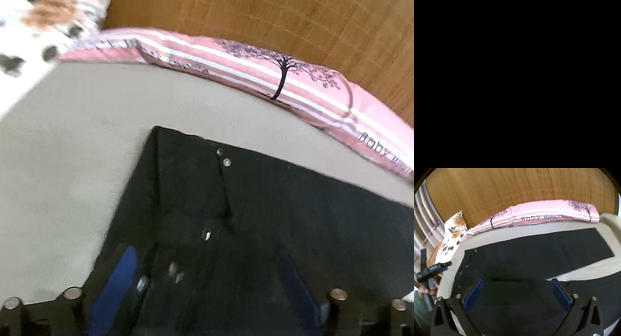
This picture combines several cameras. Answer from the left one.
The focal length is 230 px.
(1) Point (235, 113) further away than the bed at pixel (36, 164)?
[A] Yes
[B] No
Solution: A
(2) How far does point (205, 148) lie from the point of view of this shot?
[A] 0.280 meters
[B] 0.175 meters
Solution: A
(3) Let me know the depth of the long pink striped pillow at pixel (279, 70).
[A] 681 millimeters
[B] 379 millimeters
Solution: B
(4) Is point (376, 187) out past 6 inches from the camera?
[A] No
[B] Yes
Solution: B
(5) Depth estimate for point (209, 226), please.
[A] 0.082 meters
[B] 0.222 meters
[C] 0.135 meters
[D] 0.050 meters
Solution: B
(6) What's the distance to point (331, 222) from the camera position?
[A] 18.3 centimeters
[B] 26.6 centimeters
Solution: B
